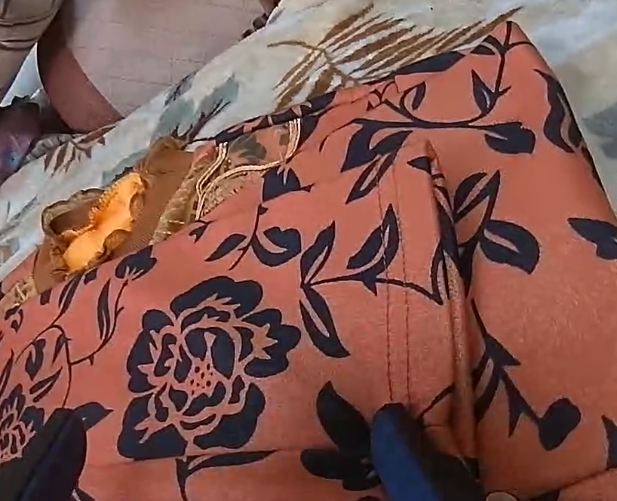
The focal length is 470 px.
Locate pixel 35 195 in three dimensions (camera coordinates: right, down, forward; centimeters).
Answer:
(-30.9, -6.9, 46.1)

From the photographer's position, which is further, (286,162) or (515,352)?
(286,162)

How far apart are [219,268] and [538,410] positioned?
4.75 inches

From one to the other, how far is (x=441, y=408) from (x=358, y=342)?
0.101 ft

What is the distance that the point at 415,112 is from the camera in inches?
6.78

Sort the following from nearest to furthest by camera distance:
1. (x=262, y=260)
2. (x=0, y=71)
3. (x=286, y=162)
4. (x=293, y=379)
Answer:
(x=293, y=379), (x=262, y=260), (x=286, y=162), (x=0, y=71)

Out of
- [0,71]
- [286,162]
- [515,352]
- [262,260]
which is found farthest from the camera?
[0,71]

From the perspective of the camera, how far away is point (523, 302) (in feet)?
0.35

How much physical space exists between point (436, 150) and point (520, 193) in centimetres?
3.8

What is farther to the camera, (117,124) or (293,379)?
(117,124)

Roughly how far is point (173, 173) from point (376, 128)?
0.397 feet

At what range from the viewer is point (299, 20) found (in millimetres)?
340

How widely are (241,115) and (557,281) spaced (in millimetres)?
233

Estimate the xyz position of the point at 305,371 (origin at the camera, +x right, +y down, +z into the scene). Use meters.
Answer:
(0.000, 0.034, 0.127)

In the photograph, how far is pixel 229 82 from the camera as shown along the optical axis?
0.34 meters

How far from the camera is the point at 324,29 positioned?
0.31 metres

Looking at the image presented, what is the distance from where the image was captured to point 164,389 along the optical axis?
0.15m

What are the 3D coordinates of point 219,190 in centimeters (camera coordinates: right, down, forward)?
(-4.2, -2.9, 21.8)

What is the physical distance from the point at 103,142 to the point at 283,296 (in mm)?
376

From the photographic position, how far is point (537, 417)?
3.61 inches

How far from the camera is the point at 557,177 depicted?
122 millimetres

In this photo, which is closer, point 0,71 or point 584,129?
point 584,129

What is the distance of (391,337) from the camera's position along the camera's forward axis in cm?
12.0
